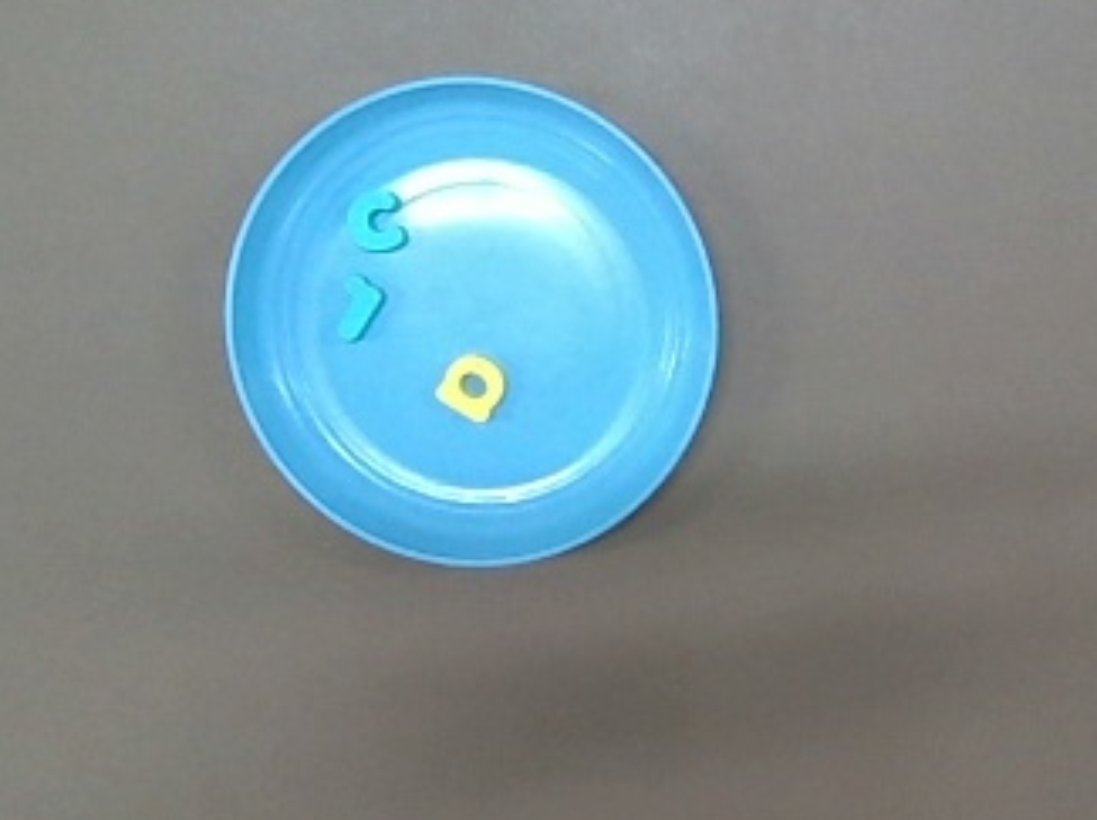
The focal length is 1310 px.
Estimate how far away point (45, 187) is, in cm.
53.6
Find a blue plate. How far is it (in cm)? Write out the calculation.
Position in the image: (470, 281)
Opposite edges: (227, 322), (717, 322)
Size in pixels = 717 − 227 = 490 px
Actual size ≈ 19.7 cm
Depth = focal length × actual size / size in pixels = 1310 × 19.7 / 490 = 52.7 cm
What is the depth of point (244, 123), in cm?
53.4
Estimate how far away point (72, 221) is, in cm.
53.9
